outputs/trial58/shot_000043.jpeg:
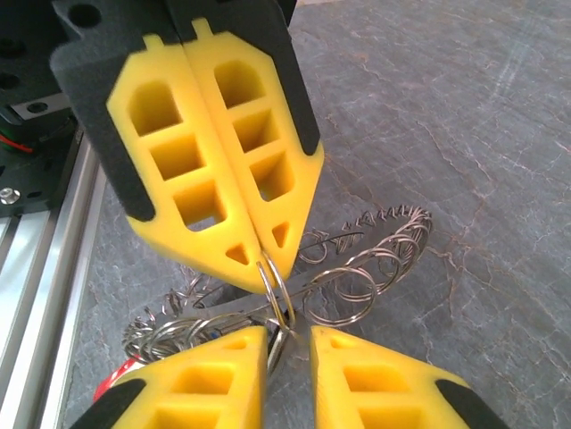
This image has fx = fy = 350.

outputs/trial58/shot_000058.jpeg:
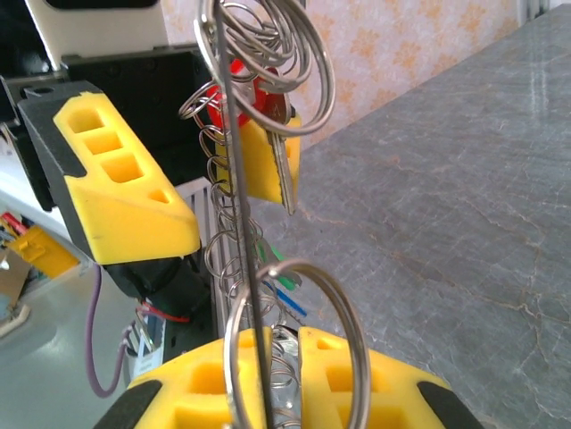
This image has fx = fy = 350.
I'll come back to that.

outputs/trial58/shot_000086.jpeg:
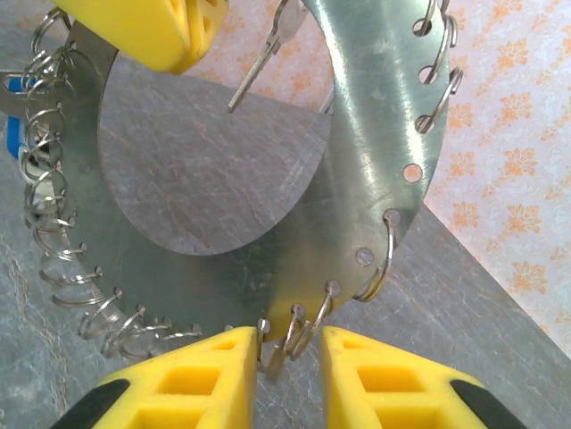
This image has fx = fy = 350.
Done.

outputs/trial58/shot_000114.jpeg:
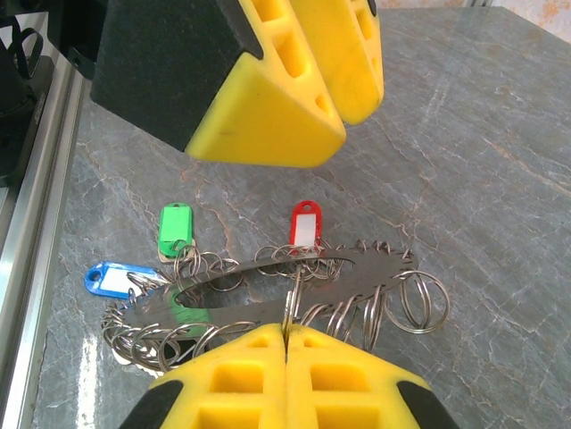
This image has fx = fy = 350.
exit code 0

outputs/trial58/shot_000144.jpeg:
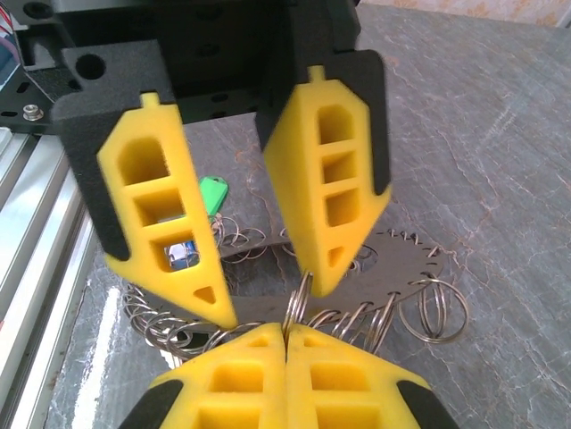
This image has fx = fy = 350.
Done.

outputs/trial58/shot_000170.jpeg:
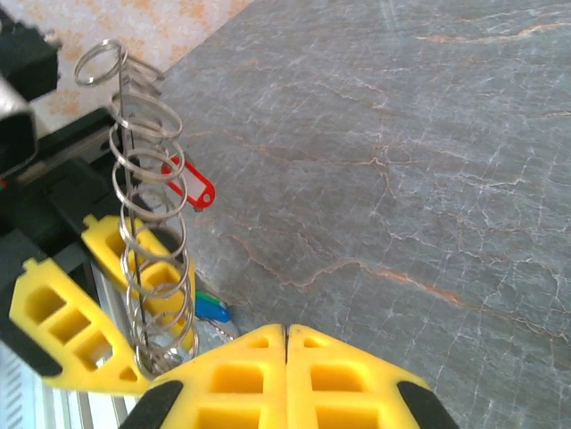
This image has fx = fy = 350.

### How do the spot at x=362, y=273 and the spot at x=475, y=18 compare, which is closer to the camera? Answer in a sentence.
Of the spot at x=362, y=273 and the spot at x=475, y=18, the lower depth value goes to the spot at x=362, y=273.

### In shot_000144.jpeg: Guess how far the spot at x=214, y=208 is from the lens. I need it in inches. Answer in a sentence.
The distance between the lens and the spot at x=214, y=208 is 9.6 inches.

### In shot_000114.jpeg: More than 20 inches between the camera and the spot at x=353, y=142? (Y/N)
N.

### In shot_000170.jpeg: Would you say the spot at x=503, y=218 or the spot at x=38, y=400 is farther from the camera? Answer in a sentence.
As for the spot at x=503, y=218 and the spot at x=38, y=400, the farther away is the spot at x=38, y=400.

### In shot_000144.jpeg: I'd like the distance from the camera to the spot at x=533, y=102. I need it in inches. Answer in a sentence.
The estimated depth of the spot at x=533, y=102 from the camera is 16.1 inches.

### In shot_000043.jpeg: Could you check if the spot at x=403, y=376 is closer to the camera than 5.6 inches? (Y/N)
Y.

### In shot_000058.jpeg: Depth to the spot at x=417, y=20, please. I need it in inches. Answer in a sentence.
Seen from the camera, the spot at x=417, y=20 lies at a depth of 25.7 inches.

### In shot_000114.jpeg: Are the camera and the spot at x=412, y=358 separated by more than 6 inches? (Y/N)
Y.

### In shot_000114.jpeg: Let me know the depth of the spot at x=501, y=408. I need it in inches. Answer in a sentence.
The distance from the camera to the spot at x=501, y=408 is 7.4 inches.

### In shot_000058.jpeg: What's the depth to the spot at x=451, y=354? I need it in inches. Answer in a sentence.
In camera coordinates, the spot at x=451, y=354 has a depth of 10.8 inches.

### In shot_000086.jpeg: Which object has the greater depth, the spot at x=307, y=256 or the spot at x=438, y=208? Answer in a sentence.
Of the spot at x=307, y=256 and the spot at x=438, y=208, the one sitting further away is the spot at x=438, y=208.

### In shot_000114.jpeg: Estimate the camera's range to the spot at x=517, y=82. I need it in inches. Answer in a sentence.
Measured from the camera, the spot at x=517, y=82 is 17.6 inches away.

